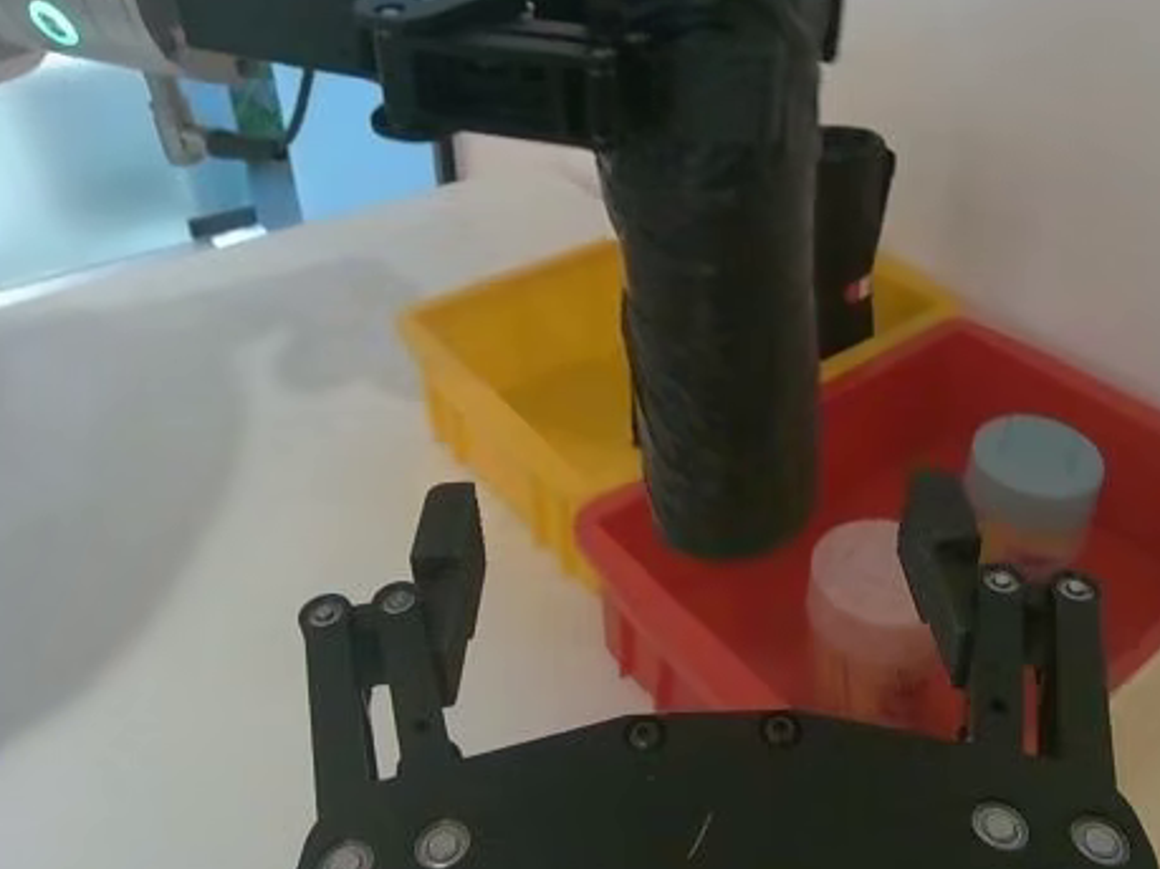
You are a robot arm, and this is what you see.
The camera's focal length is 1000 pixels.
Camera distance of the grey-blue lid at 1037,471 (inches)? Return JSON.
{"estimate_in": 14.9}
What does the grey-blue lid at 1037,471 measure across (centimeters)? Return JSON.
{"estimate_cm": 4.7}
